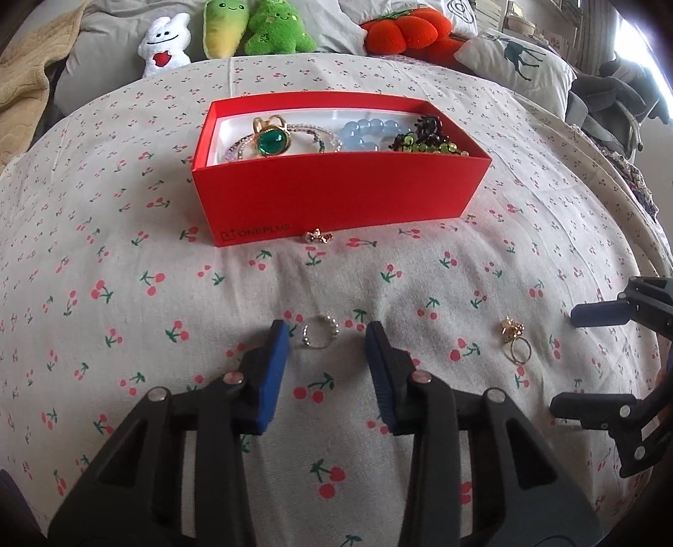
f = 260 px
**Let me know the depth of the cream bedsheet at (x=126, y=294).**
That's 0.110 m.

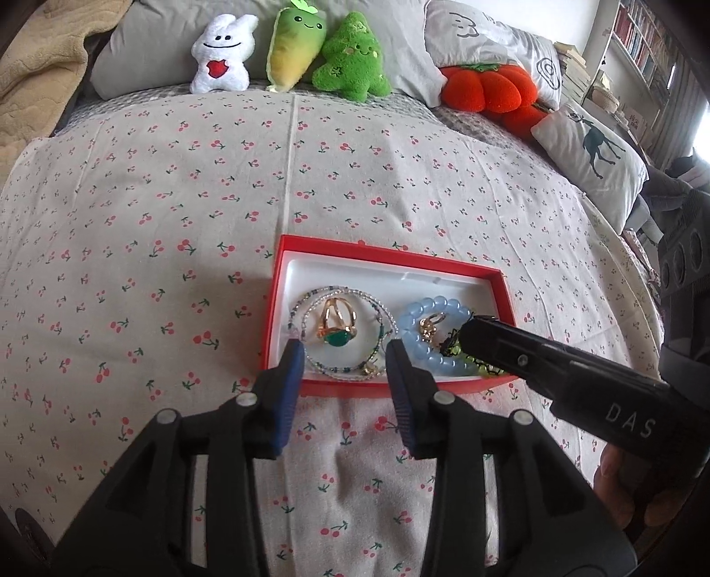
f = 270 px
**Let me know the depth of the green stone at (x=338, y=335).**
That's 0.155 m.

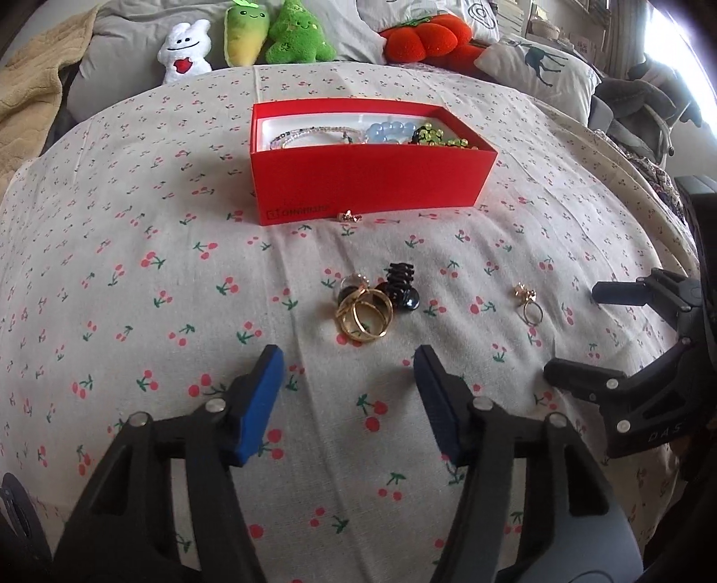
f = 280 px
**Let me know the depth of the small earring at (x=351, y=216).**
That's 0.186 m.

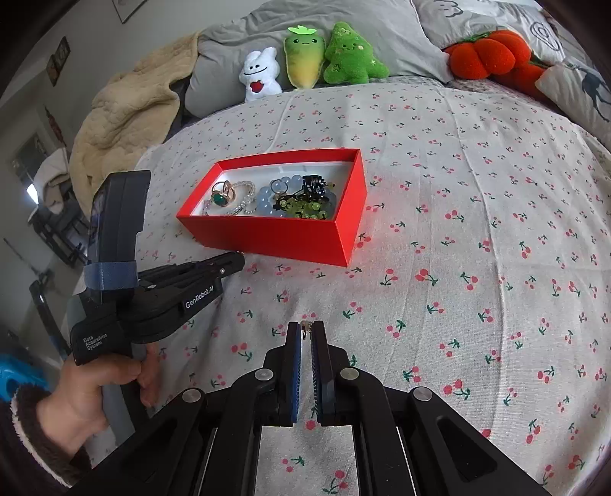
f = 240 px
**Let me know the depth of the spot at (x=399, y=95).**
That's 0.297 m.

